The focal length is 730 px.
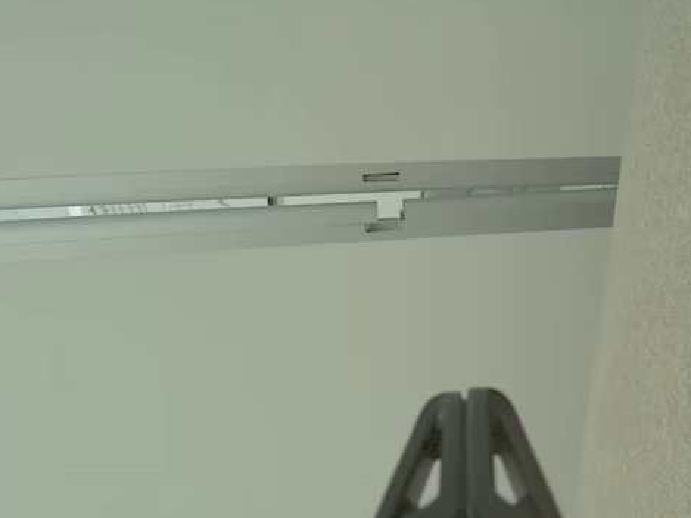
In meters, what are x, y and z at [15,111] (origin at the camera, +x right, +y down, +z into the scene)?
(-0.239, -0.106, 0.580)

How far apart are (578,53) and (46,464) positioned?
0.581 m

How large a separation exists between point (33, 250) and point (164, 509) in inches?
10.88

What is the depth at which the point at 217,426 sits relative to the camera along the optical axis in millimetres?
672

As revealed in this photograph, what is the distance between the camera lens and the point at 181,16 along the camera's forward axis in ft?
1.802

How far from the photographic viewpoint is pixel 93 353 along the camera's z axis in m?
0.644

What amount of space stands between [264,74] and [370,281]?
0.182 metres

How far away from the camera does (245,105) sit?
57.3cm

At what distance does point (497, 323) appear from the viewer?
2.065ft

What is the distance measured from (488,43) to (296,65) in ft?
0.461

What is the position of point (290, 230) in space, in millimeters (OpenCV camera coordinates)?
(-43, -22, 602)

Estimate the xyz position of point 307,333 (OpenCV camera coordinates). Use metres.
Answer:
(-0.033, 0.065, 0.638)

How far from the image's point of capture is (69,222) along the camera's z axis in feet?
1.974

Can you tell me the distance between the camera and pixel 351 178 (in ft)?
1.922

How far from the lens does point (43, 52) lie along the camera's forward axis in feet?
1.846

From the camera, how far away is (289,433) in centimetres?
67.6

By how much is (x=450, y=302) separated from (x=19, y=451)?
1.354 feet

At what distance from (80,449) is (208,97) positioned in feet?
1.122
